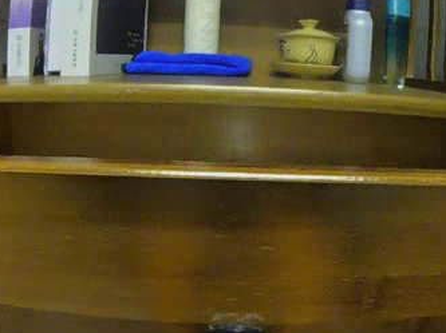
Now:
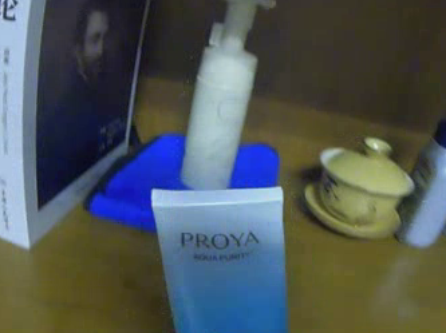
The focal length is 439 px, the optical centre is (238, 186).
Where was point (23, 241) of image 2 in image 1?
[84, 73]
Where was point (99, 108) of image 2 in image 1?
[127, 19]
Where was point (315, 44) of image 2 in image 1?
out of view
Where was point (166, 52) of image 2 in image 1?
[164, 6]
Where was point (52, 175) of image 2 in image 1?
[105, 40]
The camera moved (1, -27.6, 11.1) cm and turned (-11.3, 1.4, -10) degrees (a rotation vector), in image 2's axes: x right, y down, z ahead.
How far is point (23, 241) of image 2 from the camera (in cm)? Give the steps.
Match in image 1: (84, 73)
Lens distortion: too large to triangulate
Depth by eye ≈ 26.4 cm
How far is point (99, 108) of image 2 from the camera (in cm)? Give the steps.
Match in image 1: (127, 19)
Lens distortion: too large to triangulate
Depth by eye ≈ 31.3 cm
